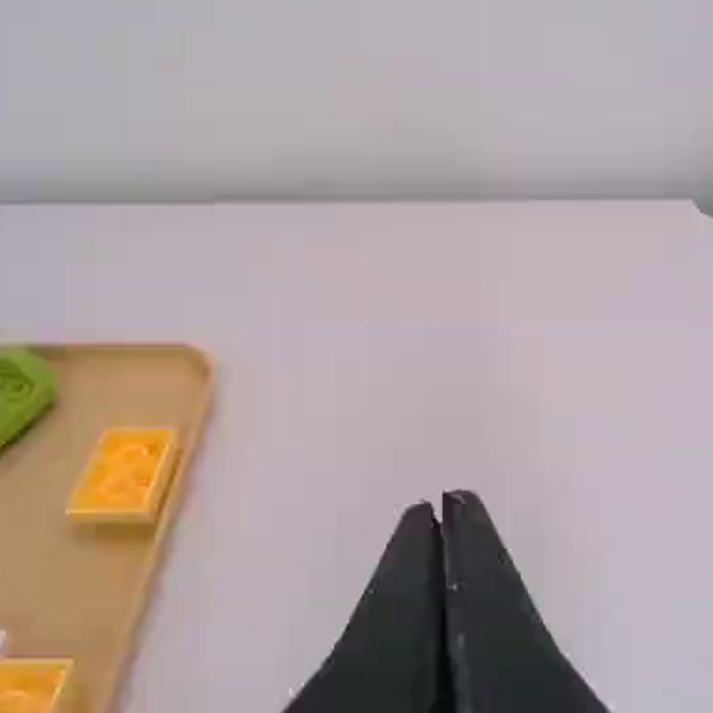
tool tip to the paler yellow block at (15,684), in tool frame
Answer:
left 138 millimetres / down 150 millimetres / forward 81 millimetres
